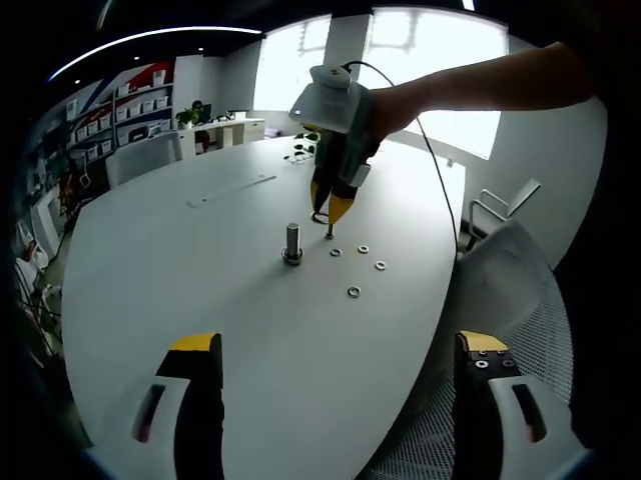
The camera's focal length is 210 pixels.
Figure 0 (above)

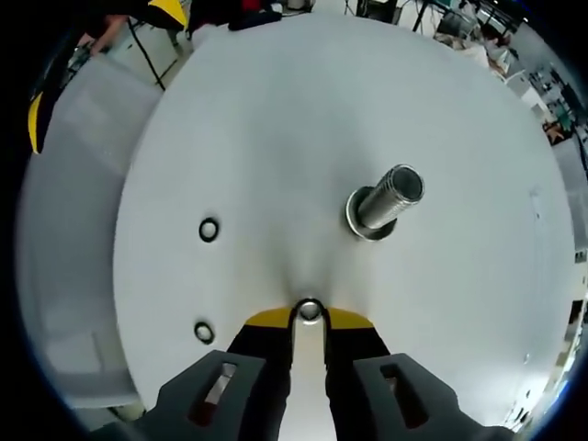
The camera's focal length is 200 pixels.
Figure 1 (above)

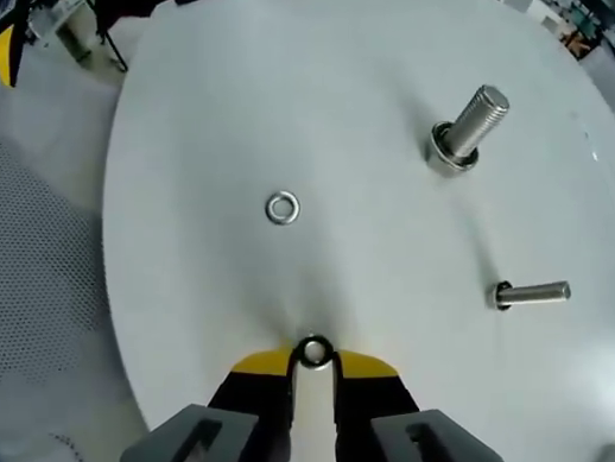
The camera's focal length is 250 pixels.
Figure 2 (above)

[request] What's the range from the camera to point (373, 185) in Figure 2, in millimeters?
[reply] Roughly 139 mm
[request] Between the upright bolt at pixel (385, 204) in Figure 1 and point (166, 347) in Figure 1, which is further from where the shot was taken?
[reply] Point (166, 347) in Figure 1
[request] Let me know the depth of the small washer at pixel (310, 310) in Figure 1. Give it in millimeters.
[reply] Roughly 116 mm
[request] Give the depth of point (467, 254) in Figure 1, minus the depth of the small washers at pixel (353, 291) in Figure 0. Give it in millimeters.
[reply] -183 mm
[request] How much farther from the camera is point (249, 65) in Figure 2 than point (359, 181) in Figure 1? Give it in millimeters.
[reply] 35 mm
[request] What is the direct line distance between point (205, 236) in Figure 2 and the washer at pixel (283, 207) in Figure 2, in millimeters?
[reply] Roughly 46 mm
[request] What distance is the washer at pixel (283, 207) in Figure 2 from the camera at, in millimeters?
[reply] Roughly 136 mm
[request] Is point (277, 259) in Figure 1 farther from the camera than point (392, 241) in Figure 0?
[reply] No
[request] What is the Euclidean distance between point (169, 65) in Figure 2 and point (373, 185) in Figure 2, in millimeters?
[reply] Roughly 222 mm
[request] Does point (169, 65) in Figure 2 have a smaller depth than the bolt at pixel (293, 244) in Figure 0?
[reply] Yes
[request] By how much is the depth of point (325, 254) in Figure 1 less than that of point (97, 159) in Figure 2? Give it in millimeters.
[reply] 31 mm
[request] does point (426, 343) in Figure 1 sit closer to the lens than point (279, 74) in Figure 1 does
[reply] Yes
